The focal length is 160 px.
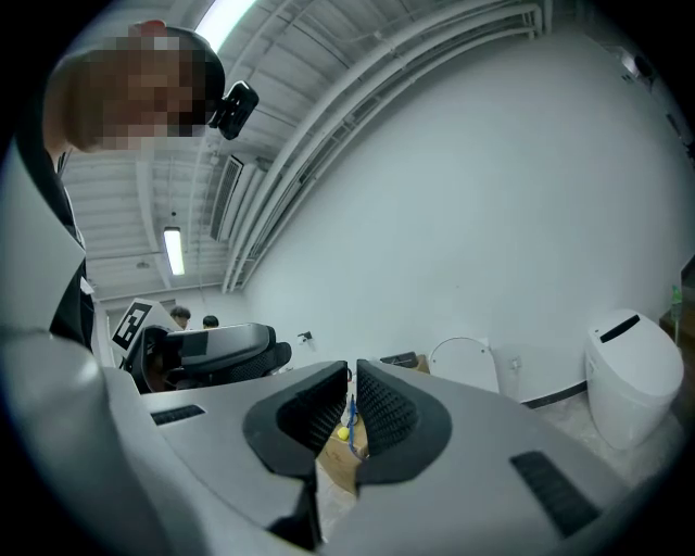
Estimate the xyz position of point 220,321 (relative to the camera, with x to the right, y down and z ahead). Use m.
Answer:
(-2.669, 0.873, 2.764)

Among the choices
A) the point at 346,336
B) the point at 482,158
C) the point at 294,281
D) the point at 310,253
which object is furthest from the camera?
the point at 294,281

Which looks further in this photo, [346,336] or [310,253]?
[310,253]

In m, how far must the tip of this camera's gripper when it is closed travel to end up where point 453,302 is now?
1.096

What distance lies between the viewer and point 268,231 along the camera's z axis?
2.141 metres

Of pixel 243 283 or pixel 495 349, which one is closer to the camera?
pixel 495 349

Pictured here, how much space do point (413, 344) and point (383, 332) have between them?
257 mm

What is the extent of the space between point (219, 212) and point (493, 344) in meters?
2.782

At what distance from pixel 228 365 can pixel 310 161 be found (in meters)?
1.853

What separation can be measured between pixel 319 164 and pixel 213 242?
2.018 metres

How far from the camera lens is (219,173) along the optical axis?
1.312m

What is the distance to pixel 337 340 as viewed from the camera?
164.9 cm

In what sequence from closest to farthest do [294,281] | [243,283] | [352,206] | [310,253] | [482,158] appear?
[482,158] → [352,206] → [310,253] → [294,281] → [243,283]

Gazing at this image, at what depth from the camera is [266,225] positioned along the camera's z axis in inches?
78.49

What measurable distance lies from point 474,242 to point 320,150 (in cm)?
160.4

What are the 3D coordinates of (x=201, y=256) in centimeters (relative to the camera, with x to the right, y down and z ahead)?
(-252.4, -38.0, 216.3)

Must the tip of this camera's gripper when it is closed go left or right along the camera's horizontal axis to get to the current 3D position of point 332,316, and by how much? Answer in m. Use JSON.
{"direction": "left", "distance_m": 0.185}

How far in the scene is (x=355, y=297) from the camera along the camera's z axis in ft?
4.745

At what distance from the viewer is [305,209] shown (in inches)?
69.29

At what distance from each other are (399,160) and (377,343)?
4.975 ft

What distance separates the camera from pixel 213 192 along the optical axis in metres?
1.463

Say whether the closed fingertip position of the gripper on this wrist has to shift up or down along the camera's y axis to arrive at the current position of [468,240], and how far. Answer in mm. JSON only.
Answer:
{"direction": "up", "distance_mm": 294}

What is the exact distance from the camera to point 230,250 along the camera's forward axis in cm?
221.4

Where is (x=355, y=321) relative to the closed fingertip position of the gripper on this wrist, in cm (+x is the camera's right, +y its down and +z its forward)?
(4.5, 34.0, 136.7)

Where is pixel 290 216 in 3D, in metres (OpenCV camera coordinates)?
(-0.749, -0.771, 1.863)

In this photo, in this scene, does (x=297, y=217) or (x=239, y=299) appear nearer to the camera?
(x=297, y=217)

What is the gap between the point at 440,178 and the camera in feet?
3.017
